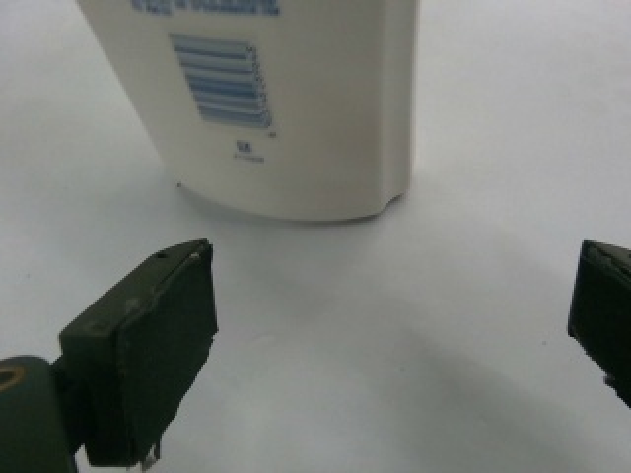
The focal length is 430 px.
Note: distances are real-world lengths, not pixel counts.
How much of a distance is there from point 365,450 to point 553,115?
0.161 m

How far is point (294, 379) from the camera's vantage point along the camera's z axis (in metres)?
0.136

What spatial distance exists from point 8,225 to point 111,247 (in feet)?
0.148

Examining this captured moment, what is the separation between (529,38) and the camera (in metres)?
0.212

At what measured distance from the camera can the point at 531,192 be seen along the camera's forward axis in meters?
0.164

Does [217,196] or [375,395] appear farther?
[217,196]

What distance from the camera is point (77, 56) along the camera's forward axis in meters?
0.234

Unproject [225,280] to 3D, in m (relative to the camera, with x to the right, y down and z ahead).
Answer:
(-0.032, 0.016, 0.157)

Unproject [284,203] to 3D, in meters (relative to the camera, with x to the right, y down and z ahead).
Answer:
(-0.010, -0.012, 0.155)

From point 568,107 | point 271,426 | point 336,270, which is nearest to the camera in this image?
point 271,426

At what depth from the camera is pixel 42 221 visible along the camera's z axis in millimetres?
179

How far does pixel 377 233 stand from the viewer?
16.1 cm

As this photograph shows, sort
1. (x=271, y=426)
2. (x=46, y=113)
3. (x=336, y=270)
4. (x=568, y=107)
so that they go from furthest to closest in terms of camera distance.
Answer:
1. (x=46, y=113)
2. (x=568, y=107)
3. (x=336, y=270)
4. (x=271, y=426)

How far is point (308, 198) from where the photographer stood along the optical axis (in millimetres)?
150

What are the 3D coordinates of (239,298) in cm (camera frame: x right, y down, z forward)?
(-2.6, 2.2, 15.3)

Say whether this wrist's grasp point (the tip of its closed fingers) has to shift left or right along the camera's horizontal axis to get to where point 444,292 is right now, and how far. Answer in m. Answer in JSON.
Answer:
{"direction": "right", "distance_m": 0.026}

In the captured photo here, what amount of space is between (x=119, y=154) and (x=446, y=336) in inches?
6.13

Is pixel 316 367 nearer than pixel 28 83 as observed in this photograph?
Yes

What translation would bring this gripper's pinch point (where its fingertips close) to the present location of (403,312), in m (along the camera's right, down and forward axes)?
(0.011, 0.019, 0.033)

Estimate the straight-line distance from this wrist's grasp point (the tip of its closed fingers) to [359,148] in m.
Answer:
0.041

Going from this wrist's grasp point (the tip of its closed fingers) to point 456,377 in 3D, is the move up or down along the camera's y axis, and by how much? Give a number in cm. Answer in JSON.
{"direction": "down", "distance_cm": 3.8}

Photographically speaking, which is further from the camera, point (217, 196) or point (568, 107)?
point (568, 107)

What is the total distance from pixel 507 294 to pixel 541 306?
0.012m

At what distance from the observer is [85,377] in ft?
0.211

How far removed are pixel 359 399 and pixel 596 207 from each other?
0.116m

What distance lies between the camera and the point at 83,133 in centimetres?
20.3

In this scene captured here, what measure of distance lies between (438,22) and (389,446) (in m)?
0.208
